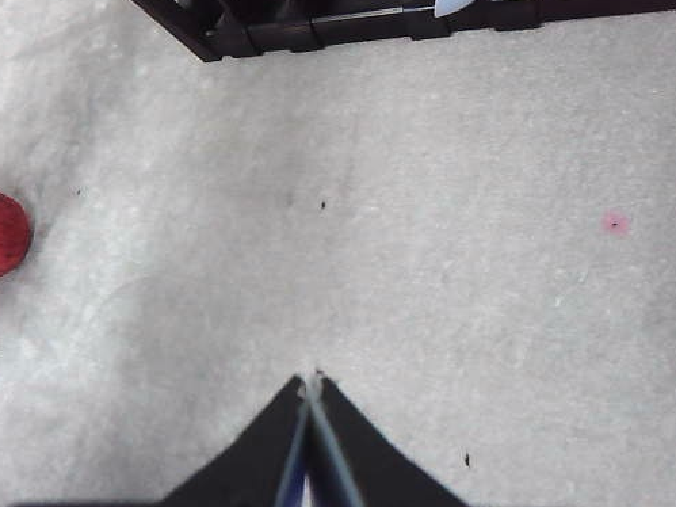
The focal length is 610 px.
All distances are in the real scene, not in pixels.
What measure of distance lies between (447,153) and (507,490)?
0.178m

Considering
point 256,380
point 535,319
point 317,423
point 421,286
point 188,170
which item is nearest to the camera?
point 317,423

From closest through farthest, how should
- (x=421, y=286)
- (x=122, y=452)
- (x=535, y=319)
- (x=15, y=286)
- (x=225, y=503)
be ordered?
(x=225, y=503), (x=535, y=319), (x=421, y=286), (x=122, y=452), (x=15, y=286)

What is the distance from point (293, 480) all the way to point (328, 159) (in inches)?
11.79

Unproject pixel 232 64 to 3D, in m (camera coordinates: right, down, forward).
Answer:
(-0.075, -0.134, 0.435)

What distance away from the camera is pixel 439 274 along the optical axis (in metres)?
0.330

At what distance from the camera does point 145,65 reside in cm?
47.3

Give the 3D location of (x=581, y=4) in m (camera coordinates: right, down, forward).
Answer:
(0.125, -0.128, 0.324)

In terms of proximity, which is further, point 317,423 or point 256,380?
point 256,380

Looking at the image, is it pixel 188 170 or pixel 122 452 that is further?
pixel 188 170

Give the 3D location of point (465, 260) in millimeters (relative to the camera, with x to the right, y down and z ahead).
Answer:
(67, 4, 326)

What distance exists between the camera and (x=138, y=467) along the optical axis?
0.378 metres

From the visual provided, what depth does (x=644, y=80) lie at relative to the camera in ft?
1.023

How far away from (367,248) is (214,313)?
10.9 centimetres

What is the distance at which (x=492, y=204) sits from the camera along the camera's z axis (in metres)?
0.328

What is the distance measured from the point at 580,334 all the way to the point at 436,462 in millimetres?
94

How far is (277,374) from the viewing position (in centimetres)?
35.6

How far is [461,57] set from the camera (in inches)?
14.11

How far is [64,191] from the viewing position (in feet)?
1.562

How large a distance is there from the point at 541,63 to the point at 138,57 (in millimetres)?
305

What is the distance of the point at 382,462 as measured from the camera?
91 mm

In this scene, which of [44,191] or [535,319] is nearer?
[535,319]

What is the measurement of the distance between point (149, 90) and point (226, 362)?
0.225 m
